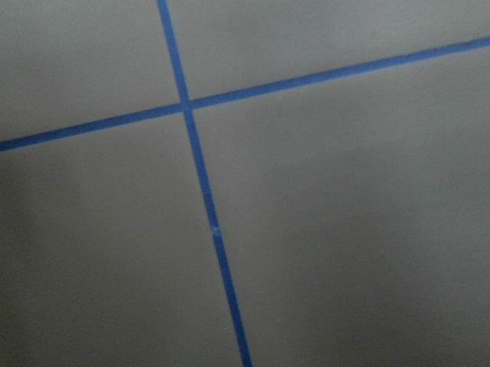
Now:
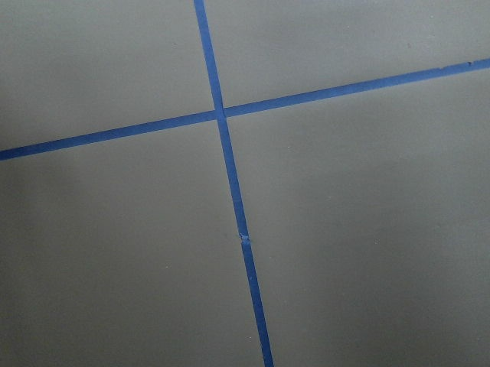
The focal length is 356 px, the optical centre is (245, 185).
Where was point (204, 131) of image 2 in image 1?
[170, 125]
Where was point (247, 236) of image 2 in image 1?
[218, 228]
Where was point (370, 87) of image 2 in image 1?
[335, 75]
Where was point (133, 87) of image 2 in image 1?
[98, 82]
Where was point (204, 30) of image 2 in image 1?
[167, 22]
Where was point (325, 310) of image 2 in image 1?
[298, 299]
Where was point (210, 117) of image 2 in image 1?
[175, 109]
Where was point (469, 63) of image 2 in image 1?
[435, 49]
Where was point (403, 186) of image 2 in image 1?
[371, 174]
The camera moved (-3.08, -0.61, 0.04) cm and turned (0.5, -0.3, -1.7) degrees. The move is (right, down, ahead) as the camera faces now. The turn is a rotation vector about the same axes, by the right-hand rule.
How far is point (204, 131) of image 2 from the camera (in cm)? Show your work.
Same point in image 1: (170, 125)
Lens distortion: small
Corrected for the turn = (170, 125) rotated by (-0.5, 0.3, 1.7) degrees = (174, 126)
Disparity in x = 174 − 204 = -30 px
Pixels from centre = 174 − 245 = -71 px
Depth = (focal length × move right − pixels from centre × move ahead) / disparity = (356 × (-3.08) − (-71) × 0.04) / (-30) = (-1096.48 − (-2.84)) / (-30) = -1093.64 / (-30) = 36.5 cm
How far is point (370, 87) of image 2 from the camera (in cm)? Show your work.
Same point in image 1: (335, 75)
Lens distortion: small
Corrected for the turn = (335, 75) rotated by (-0.5, 0.3, 1.7) degrees = (340, 81)
Disparity in x = 340 − 370 = -30 px
Pixels from centre = 340 − 245 = 95 px
Depth = (focal length × move right − pixels from centre × move ahead) / disparity = (356 × (-3.08) − 95 × 0.04) / (-30) = (-1096.48 − 3.8) / (-30) = -1100.28 / (-30) = 36.7 cm
